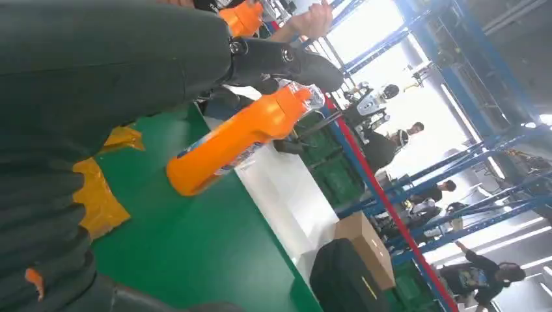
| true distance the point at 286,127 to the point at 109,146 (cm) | 26.3 |
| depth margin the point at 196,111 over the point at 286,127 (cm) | 27.2 |
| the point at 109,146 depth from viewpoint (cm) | 40.8 |
